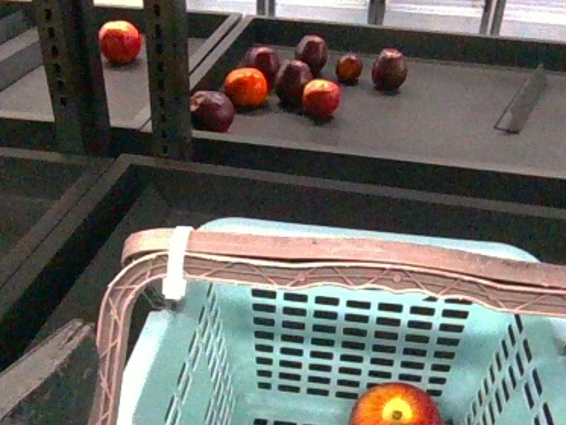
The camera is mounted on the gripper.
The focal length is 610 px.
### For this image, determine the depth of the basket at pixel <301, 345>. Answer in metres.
0.560 metres

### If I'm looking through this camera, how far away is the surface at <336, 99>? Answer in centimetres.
122.4 centimetres

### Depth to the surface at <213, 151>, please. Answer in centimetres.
99.0 centimetres

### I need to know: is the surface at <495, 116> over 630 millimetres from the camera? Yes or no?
yes

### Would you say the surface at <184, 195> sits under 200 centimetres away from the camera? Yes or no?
yes

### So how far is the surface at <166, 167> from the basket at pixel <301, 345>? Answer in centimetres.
41.6 centimetres

